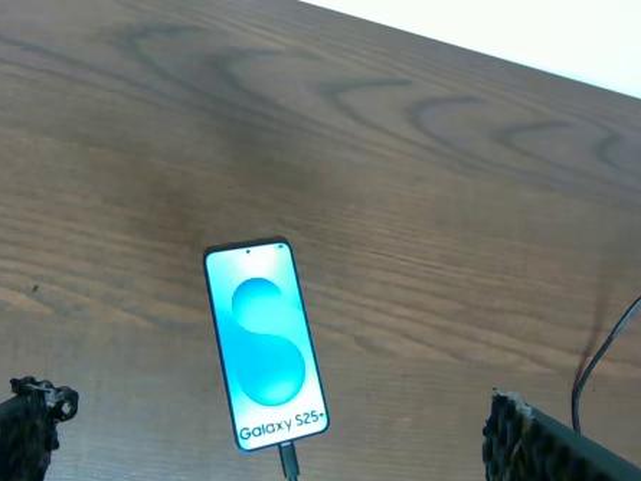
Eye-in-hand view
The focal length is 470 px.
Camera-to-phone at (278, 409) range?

364 mm

